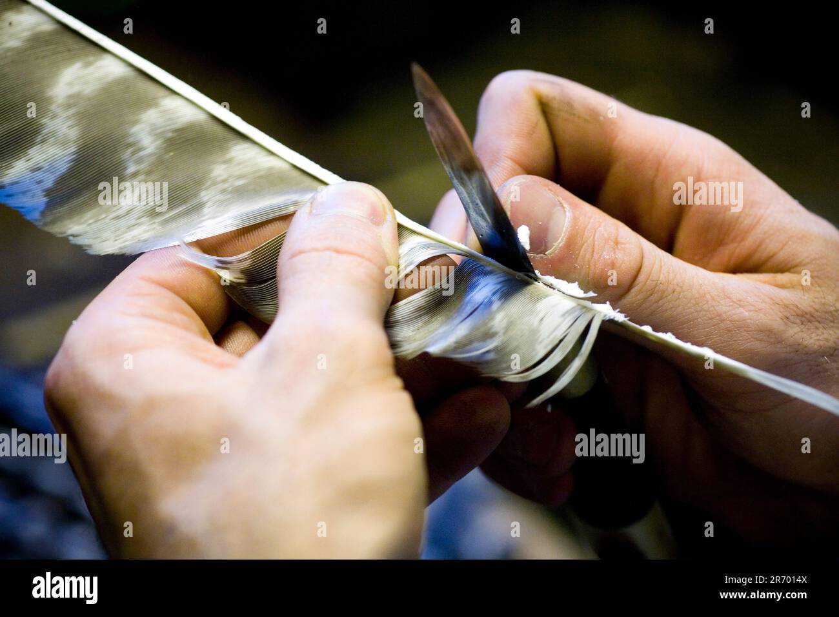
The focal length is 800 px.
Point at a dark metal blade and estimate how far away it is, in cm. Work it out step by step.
Position in the image: (470, 178)
Endpoints: (413, 64), (522, 272)
Apparent span = √((522 − 413)² + (272 − 64)²) = 235 px
True span ≈ 4.3 cm
Distance = focal length × true span / apparent span = 800 × 4.3 / 235 = 14.6 cm
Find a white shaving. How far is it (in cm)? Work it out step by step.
Position in the image: (565, 286)
Endpoints: (536, 273), (596, 295)
Apparent span = √((596 − 536)² + (295 − 273)²) = 64 px
True span ≈ 1.3 cm
Distance = focal length × true span / apparent span = 800 × 1.3 / 64 = 16.2 cm
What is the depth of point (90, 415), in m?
0.13
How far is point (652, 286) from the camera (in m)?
0.17
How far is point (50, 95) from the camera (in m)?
0.16
